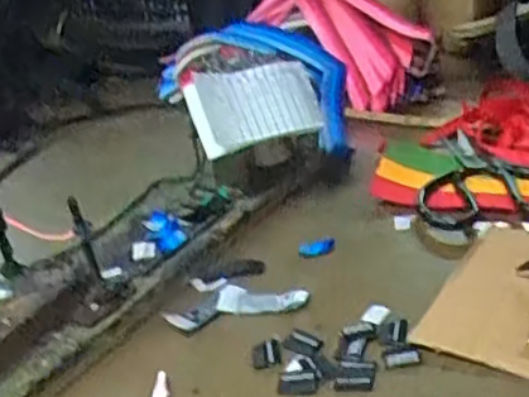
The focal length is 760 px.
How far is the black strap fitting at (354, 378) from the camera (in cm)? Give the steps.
Edge pixels: (334, 376), (375, 376)
Physical size ≈ 2.6 cm
Size in pixels = 375 - 334 = 41 px
Distance = focal length * physical size / size in pixels = 760 * 2.6 / 41 = 48.2 cm
